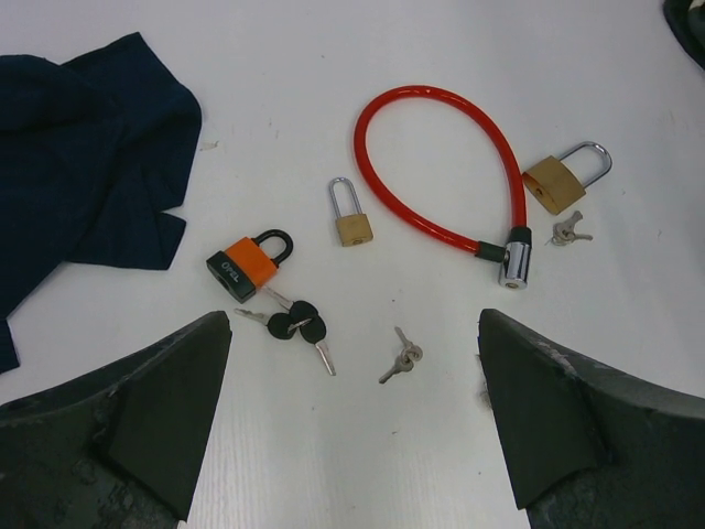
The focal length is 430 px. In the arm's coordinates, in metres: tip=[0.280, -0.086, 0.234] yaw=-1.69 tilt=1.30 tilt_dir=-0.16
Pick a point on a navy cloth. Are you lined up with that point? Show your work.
Navy cloth: at (101, 127)
Spot straight below the gripper: (317, 396)
Offset right in the image ≈ -0.203 m
Offset up in the image ≈ 0.226 m
Image right, in the arm's axes = (cos(yaw), sin(yaw)) = (cos(-1.69), sin(-1.69)) = (-0.119, -0.993)
Image up, in the arm's axes = (-sin(yaw), cos(yaw)) = (0.993, -0.119)
Move = offset right × image right + offset up × image up = -0.203 × (-0.119, -0.993) + 0.226 × (0.993, -0.119) = (0.249, 0.175) m
Target = tip + move = (0.280, -0.086) + (0.249, 0.175) = (0.529, 0.089) m
Length of the move = √(0.249² + 0.175²) = 0.304 m
Lined up (within 0.02 m)? 0.304 ≥ 0.02, so no
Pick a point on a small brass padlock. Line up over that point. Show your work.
Small brass padlock: at (354, 226)
Spot straight below the gripper: (317, 396)
Offset right in the image ≈ 0.028 m
Offset up in the image ≈ 0.149 m
Image right, in the arm's axes = (cos(yaw), sin(yaw)) = (cos(-1.69), sin(-1.69)) = (-0.119, -0.993)
Image up, in the arm's axes = (-sin(yaw), cos(yaw)) = (0.993, -0.119)
Move = offset right × image right + offset up × image up = 0.028 × (-0.119, -0.993) + 0.149 × (0.993, -0.119) = (0.145, -0.046) m
Target = tip + move = (0.280, -0.086) + (0.145, -0.046) = (0.425, -0.132) m
Length of the move = √(0.145² + (-0.046)²) = 0.152 m
Lined up to begin with (within 0.02 m)? 0.152 ≥ 0.02, so no
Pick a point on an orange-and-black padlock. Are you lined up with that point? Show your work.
Orange-and-black padlock: at (243, 267)
Spot straight below the gripper: (317, 396)
Offset right in the image ≈ -0.065 m
Offset up in the image ≈ 0.100 m
Image right, in the arm's axes = (cos(yaw), sin(yaw)) = (cos(-1.69), sin(-1.69)) = (-0.119, -0.993)
Image up, in the arm's axes = (-sin(yaw), cos(yaw)) = (0.993, -0.119)
Move = offset right × image right + offset up × image up = -0.065 × (-0.119, -0.993) + 0.100 × (0.993, -0.119) = (0.107, 0.053) m
Target = tip + move = (0.280, -0.086) + (0.107, 0.053) = (0.387, -0.033) m
Length of the move = √(0.107² + 0.053²) = 0.119 m
Lined up (within 0.02 m)? 0.119 ≥ 0.02, so no
